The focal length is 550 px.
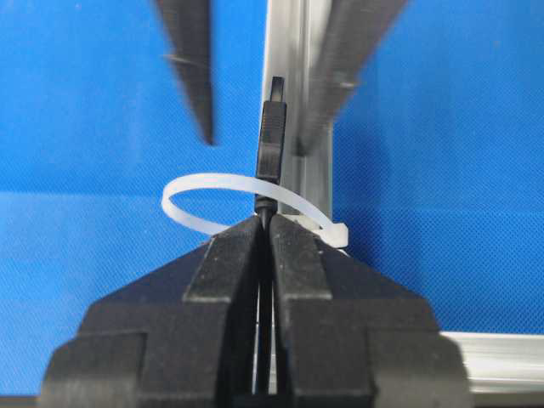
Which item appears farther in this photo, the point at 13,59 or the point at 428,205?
the point at 13,59

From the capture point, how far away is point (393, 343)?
7.1 centimetres

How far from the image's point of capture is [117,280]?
232 mm

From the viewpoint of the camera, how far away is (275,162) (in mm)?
173

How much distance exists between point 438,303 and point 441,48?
0.130 metres

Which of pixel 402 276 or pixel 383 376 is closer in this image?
pixel 383 376

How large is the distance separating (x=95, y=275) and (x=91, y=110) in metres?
0.085

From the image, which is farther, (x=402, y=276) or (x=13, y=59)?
(x=13, y=59)

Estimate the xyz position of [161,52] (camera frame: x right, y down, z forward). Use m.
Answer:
(-0.054, -0.081, 0.281)

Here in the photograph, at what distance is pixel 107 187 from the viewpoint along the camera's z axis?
251mm

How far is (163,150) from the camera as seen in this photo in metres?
0.258

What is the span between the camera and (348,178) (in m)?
0.247

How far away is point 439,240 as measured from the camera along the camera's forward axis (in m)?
0.233

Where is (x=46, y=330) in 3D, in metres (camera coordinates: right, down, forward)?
(-0.091, 0.048, 0.226)

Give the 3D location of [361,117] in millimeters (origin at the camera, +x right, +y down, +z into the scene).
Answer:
(44, -44, 260)

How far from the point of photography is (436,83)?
0.265 meters

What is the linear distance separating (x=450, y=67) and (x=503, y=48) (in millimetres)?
29

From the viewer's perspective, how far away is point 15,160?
0.853ft

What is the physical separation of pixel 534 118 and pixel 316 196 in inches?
4.63

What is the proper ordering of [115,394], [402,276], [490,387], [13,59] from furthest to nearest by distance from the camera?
[13,59], [402,276], [490,387], [115,394]

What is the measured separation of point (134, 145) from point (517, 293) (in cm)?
17.9

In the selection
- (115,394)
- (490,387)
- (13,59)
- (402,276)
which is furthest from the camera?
(13,59)

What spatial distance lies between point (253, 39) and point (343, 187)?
0.093 metres
